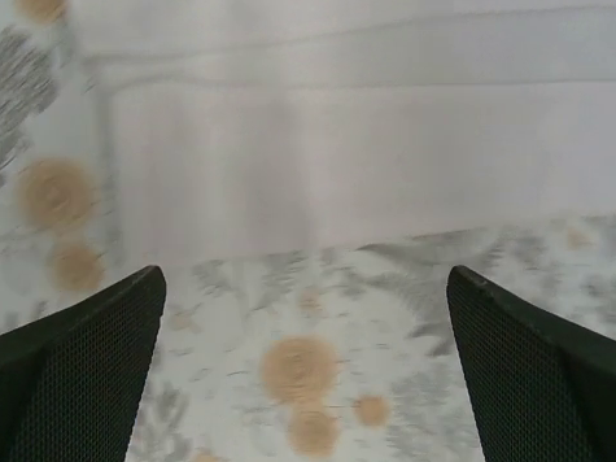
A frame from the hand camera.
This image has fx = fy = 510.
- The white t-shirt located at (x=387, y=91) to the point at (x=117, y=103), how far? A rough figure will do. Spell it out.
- One hundred fifty-three millimetres
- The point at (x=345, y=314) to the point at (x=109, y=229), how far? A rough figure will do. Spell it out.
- One hundred forty-six millimetres
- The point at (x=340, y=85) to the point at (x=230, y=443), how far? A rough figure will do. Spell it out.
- Two hundred twenty-four millimetres
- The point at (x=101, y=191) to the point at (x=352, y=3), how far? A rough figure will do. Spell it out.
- One hundred seventy-seven millimetres
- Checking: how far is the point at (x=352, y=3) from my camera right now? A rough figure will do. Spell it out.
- Two hundred eighty-eight millimetres
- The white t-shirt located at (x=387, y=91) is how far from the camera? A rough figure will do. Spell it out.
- Two hundred ninety-nine millimetres
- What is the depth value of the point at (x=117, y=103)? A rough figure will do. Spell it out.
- Two hundred seventy-four millimetres
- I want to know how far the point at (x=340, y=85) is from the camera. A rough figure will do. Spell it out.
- Two hundred ninety-four millimetres
